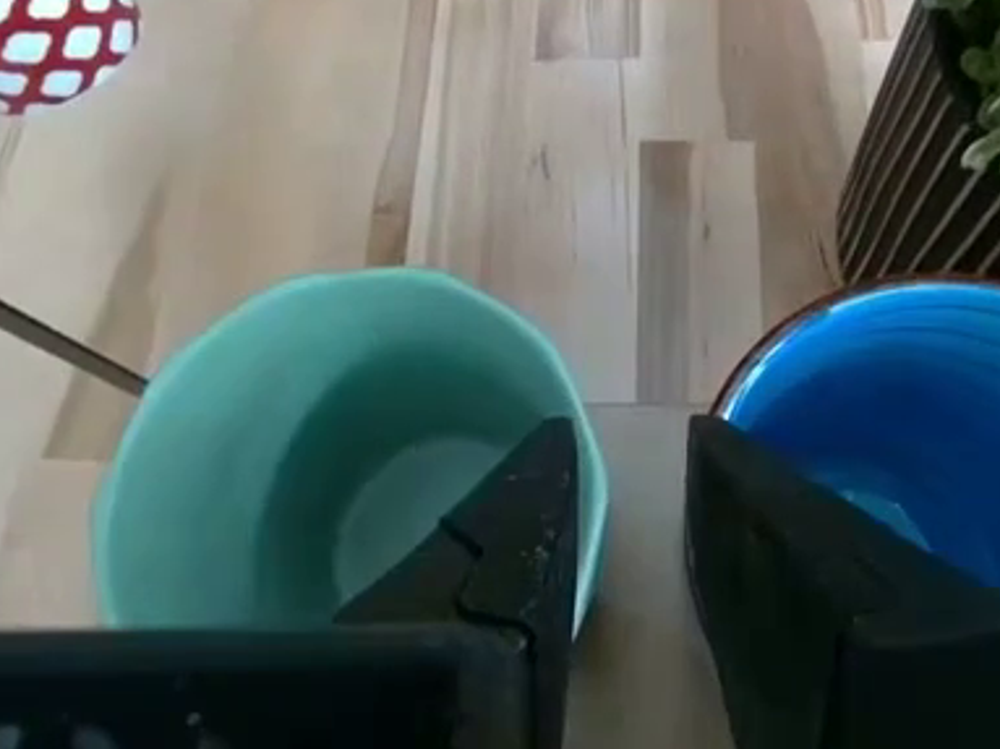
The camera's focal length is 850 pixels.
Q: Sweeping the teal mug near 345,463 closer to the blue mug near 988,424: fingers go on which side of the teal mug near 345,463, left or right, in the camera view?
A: left
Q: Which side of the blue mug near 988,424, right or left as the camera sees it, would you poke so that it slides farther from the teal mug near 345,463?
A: left
